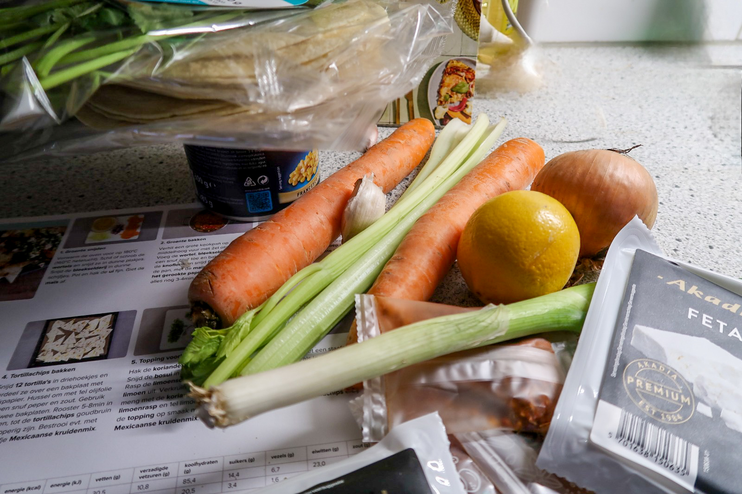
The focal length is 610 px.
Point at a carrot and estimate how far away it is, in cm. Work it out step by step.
Location: (297, 230)
Edges: (193, 317), (431, 123)
Size in pixels = √((431 - 193)² + (317 - 123)²) = 307 px
Physical size ≈ 17.7 cm
Distance from the camera = focal length · physical size / size in pixels = 610 · 17.7 / 307 = 35.2 cm
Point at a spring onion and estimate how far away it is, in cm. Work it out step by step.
Location: (389, 354)
Edges: (200, 408), (591, 295)
Size in pixels = √((591 - 200)² + (408 - 295)²) = 407 px
Physical size ≈ 17.4 cm
Distance from the camera = focal length · physical size / size in pixels = 610 · 17.4 / 407 = 26.1 cm
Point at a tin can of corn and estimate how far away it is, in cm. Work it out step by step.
Location: (250, 179)
Edges: (194, 179), (318, 179)
Size in pixels = 318 - 194 = 124 px
Physical size ≈ 7.7 cm
Distance from the camera = focal length · physical size / size in pixels = 610 · 7.7 / 124 = 37.9 cm
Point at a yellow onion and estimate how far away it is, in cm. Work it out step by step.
Location: (599, 193)
Edges: (541, 170), (655, 214)
Size in pixels = √((655 - 541)² + (214 - 170)²) = 122 px
Physical size ≈ 6.7 cm
Distance from the camera = focal length · physical size / size in pixels = 610 · 6.7 / 122 = 33.5 cm
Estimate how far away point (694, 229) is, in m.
0.39
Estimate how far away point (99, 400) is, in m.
0.29
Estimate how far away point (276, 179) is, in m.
0.38
